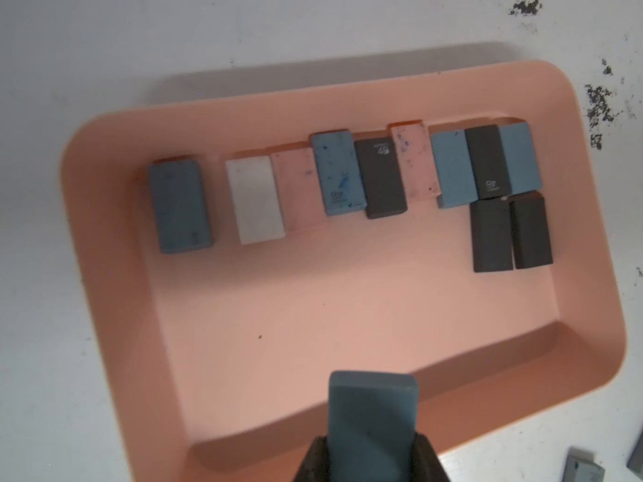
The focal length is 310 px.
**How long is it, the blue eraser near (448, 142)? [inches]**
Roughly 1.8 in at its longest.

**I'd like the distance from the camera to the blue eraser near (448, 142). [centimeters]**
I'd estimate 20.2 cm.

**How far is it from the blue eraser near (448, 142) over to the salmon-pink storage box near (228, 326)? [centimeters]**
Close to 17.2 cm.

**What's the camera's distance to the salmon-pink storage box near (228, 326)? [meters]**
It's about 0.180 m away.

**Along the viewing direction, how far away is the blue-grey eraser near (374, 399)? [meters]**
About 0.087 m.

